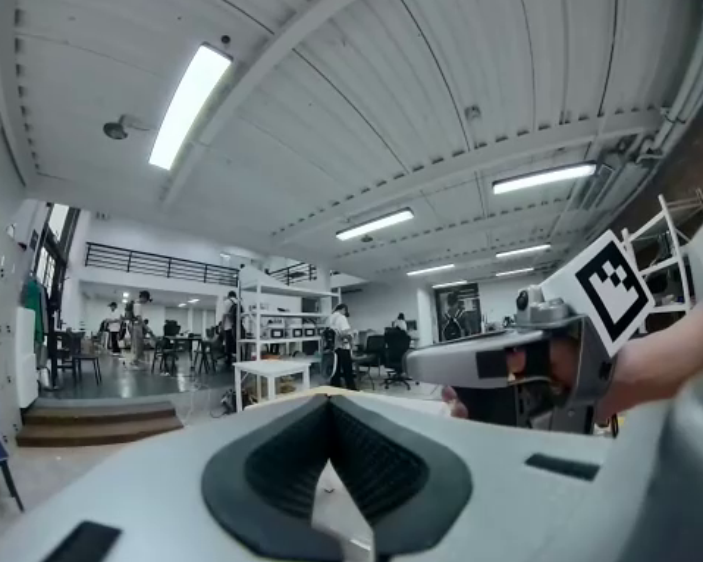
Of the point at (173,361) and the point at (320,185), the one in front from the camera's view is the point at (320,185).
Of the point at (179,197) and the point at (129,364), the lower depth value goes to the point at (179,197).
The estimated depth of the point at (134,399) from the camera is 1.72 metres.
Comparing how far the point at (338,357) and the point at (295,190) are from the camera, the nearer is the point at (295,190).
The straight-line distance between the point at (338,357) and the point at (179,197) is 3.27 metres.
